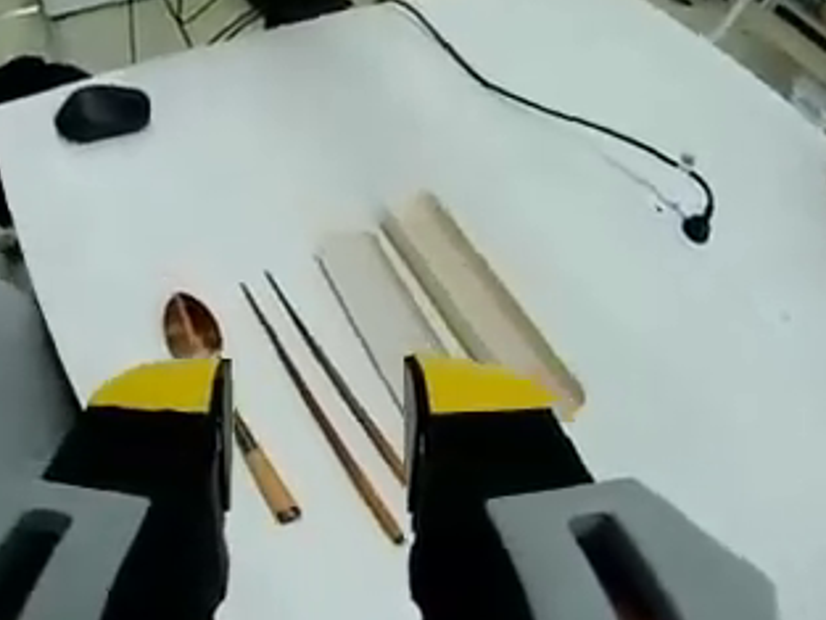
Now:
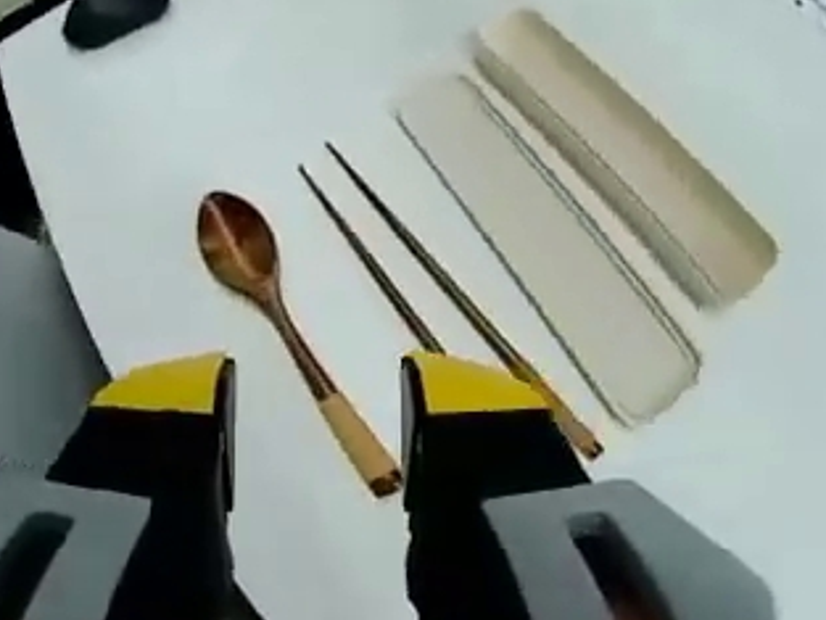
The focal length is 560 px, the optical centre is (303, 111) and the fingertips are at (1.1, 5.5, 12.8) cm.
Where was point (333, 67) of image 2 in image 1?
[276, 209]
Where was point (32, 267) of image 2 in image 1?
[20, 316]
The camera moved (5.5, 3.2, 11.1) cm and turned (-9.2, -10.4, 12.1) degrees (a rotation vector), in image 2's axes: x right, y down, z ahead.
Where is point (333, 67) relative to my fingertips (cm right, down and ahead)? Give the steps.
In image 1: (276, 209)
Lens distortion: small
Corrected for the turn = (276, 209) rotated by (9.2, 10.4, -12.1) degrees = (389, 112)
Disparity in x = 389 - 333 = 56 px
Pixels from centre = 389 - 303 = 86 px
Depth = (focal length * move right - pixels from centre * move ahead) / disparity = (560 * 5.5 - 86 * 11.1) / 56 = (3080 - 954.6) / 56 = 2125.4 / 56 = 38.0 cm
Right of the camera = (x - centre x) * depth / focal length = (333 - 303) * 38.0 / 560 = 2.0 cm
Down from the camera = (y - centre y) * depth / focal length = (67 - 111) * 38.0 / 560 = -3.0 cm
From the fingertips = (right, down, depth) - fingertips = (2.0, -3.0, 38.0) - (1.1, 5.5, 12.8) = (0.9, -8.5, 25.2) cm
Between the fingers? no
